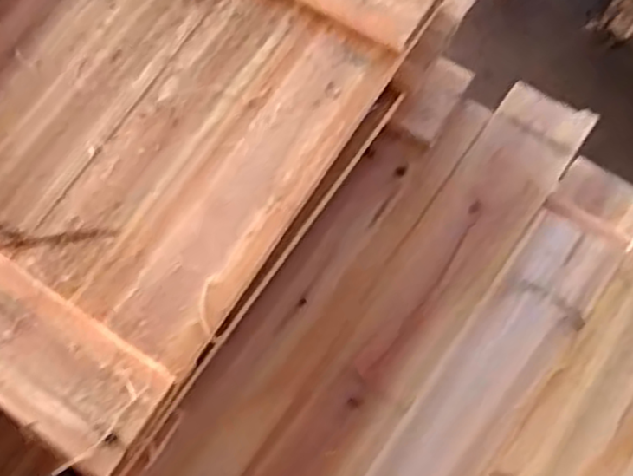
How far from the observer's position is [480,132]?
2.213 ft

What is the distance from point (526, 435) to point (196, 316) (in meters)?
0.288

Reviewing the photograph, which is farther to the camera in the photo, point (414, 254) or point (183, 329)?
point (414, 254)

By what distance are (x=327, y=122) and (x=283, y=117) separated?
36 mm

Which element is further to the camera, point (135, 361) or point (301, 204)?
point (301, 204)

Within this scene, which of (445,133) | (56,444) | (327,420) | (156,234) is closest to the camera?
(56,444)

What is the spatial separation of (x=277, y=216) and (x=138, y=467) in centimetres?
23.4

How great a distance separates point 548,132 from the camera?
0.681 m

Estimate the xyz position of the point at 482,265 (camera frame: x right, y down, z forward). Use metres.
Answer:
(0.145, 0.025, 0.623)

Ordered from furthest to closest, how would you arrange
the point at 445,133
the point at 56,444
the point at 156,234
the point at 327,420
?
1. the point at 445,133
2. the point at 327,420
3. the point at 156,234
4. the point at 56,444

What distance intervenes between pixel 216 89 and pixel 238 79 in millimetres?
21

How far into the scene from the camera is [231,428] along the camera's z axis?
0.582 metres

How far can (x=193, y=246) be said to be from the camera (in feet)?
1.724

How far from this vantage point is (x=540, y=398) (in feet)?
1.922

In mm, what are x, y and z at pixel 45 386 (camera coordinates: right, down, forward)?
(-190, 104, 472)

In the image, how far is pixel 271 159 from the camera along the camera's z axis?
55.2cm

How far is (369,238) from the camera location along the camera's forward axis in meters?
0.637

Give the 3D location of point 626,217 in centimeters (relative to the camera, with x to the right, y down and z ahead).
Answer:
(28.9, -1.9, 67.5)

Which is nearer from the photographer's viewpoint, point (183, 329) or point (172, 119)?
point (183, 329)

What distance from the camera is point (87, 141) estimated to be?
555mm

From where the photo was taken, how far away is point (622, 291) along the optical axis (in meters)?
0.619

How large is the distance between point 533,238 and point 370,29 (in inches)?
9.22

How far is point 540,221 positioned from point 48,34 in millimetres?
465
